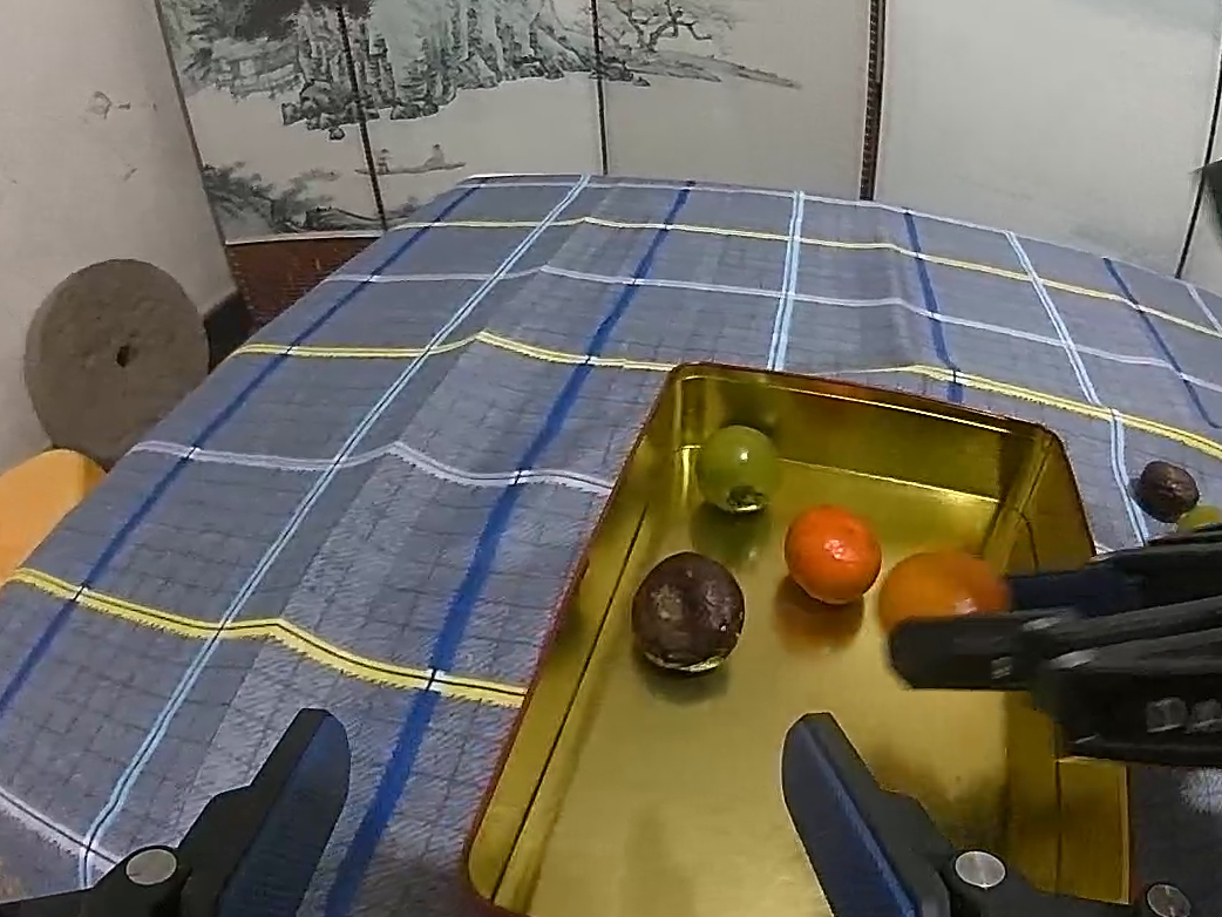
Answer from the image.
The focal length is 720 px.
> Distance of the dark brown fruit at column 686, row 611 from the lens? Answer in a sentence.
That's 238 mm.
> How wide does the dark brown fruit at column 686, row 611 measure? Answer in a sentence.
It measures about 38 mm.
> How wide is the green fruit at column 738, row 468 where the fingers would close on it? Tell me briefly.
Just about 35 mm.
